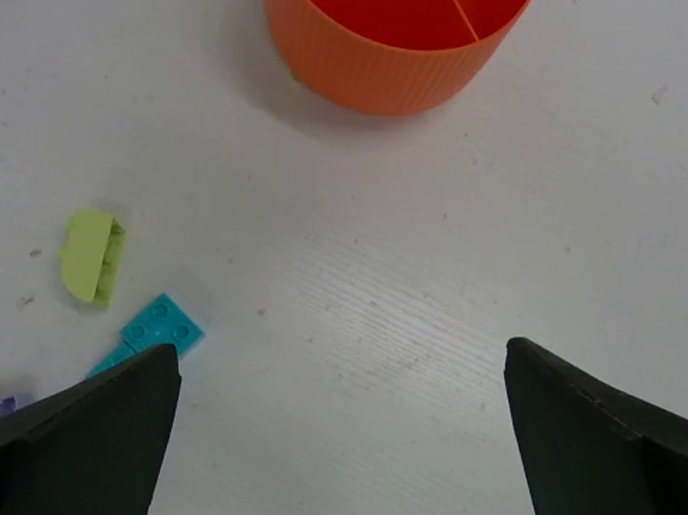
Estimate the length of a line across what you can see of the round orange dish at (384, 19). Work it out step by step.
Physical span ≈ 13.2 cm
Edges: (269, 24), (511, 24)
Span in pixels = 511 − 269 = 242 px
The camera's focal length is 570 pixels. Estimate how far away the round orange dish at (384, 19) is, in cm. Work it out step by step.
Depth = focal length × physical span ÷ span in pixels = 570 × 13.2 ÷ 242 = 31.1 cm
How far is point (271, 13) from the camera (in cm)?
31.1
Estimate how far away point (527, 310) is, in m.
0.360
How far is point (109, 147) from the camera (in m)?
0.329
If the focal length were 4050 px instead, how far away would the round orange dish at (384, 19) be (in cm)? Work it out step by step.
Depth = focal length × physical span ÷ span in pixels = 4050 × 13.2 ÷ 242 = 220.9 cm
